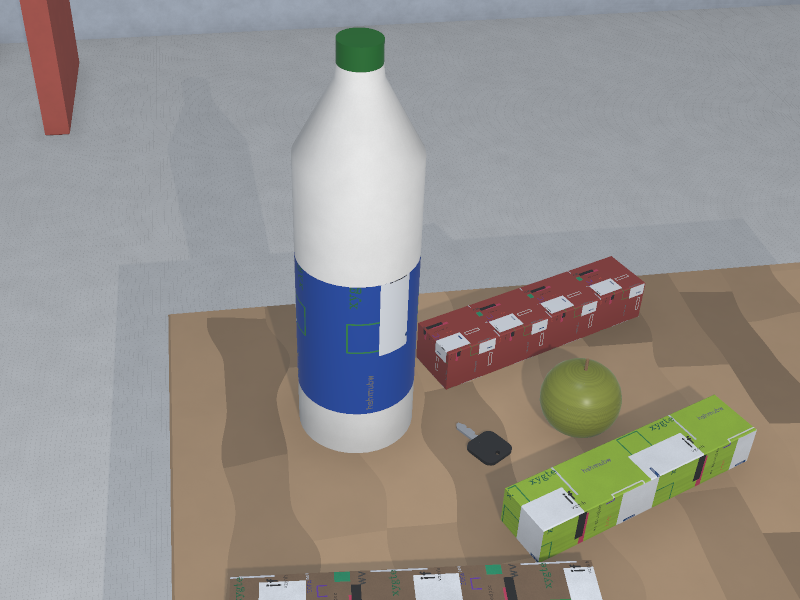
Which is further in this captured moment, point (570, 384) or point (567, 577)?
point (570, 384)

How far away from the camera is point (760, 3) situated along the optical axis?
3.359 metres

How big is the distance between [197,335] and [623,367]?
1.178 feet

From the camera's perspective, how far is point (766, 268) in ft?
3.297

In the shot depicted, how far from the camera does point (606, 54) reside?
303.4 cm

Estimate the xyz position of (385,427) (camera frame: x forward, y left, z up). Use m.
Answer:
(0.787, 0.011, -0.095)

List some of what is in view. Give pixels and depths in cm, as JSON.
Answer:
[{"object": "key", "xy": [486, 445], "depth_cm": 80.1}]

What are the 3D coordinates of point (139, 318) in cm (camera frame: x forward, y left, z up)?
(200.8, 49.4, -3.5)

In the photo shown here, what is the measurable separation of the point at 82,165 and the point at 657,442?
6.432ft

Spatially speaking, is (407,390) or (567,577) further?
(407,390)

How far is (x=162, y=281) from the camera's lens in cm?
210.4

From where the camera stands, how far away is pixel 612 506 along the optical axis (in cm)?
72.8

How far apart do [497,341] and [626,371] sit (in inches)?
4.55

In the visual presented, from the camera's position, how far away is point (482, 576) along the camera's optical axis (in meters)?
0.689

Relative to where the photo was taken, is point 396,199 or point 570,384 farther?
point 570,384

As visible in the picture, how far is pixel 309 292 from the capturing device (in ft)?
2.360

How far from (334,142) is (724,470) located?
38.6cm

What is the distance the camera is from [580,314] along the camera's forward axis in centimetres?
89.2
